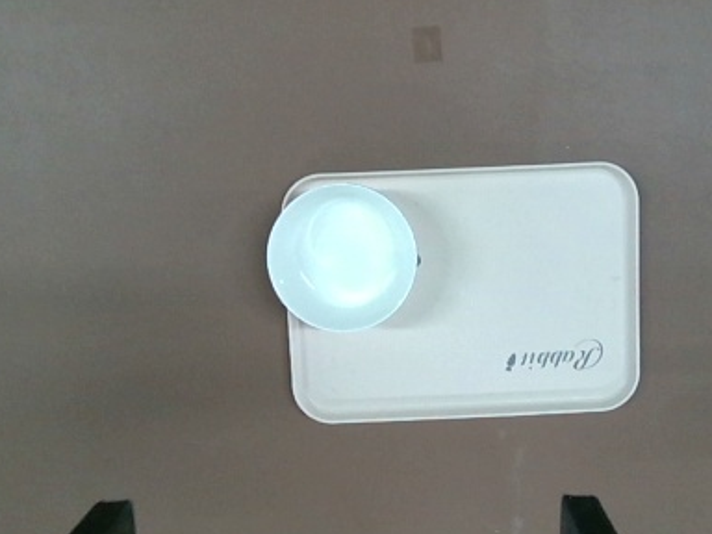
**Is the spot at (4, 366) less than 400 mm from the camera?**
nope

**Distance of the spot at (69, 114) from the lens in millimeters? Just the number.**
622

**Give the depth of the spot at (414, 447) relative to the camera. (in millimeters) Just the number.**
649

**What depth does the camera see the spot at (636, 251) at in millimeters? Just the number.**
611

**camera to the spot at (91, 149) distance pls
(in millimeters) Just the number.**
625

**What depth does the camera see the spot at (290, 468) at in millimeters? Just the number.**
658

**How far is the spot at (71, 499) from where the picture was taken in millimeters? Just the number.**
672

